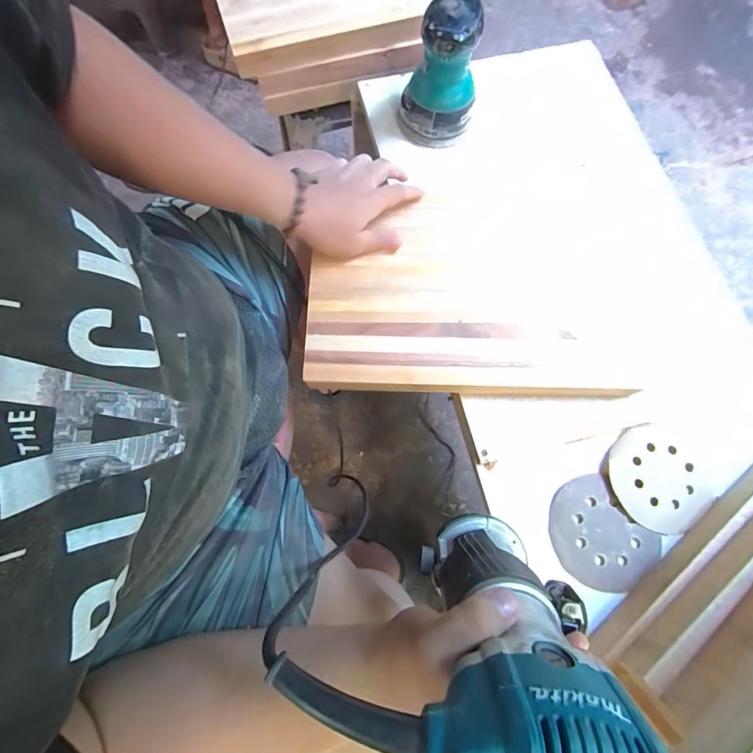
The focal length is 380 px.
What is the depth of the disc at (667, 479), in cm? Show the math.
Endpoints: (618, 436), (699, 517)
Actual span ≈ 13.0 cm
Apparent span = √((699 - 618)² + (517 - 436)²) = 115 px
Distance from the camera = focal length · actual span / apparent span = 380 · 13.0 / 115 = 43.0 cm
